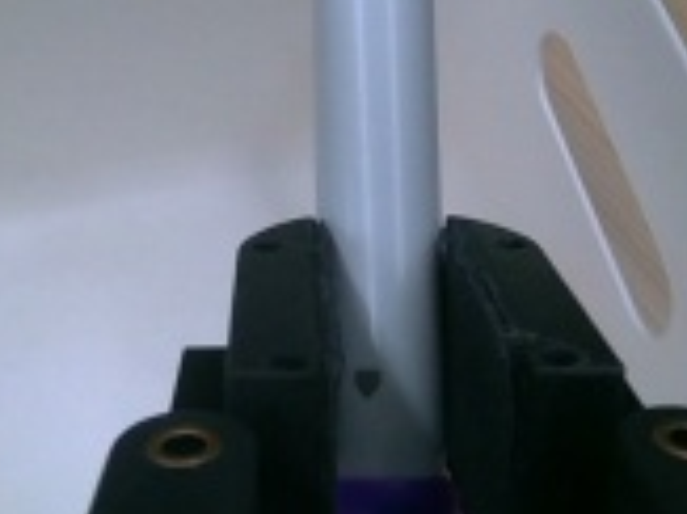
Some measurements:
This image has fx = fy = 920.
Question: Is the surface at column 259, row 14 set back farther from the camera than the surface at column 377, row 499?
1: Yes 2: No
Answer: 1

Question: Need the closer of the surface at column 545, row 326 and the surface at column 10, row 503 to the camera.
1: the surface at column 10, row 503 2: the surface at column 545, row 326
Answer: 2

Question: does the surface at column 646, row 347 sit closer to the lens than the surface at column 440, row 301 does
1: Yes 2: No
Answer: 2

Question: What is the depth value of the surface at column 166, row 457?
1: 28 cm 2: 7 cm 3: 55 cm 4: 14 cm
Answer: 2

